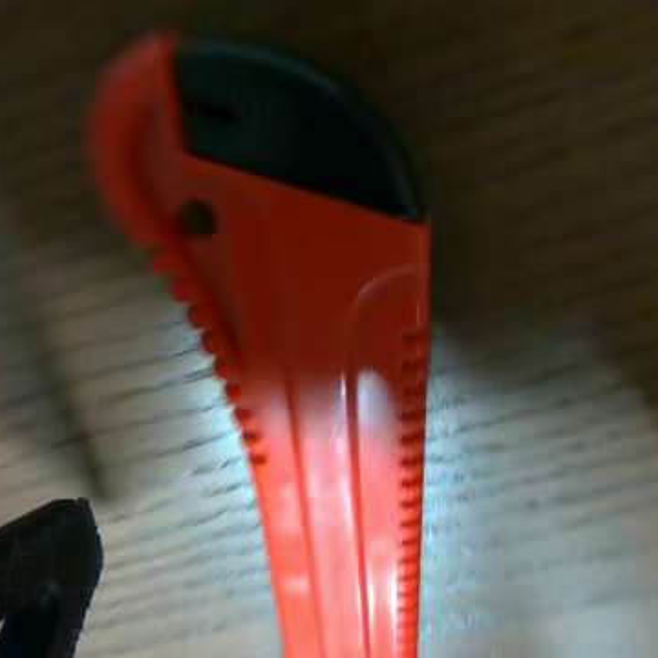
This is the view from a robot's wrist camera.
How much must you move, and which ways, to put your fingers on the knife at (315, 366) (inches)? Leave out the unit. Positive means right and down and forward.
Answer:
(-0.3, -1.3, -0.1)
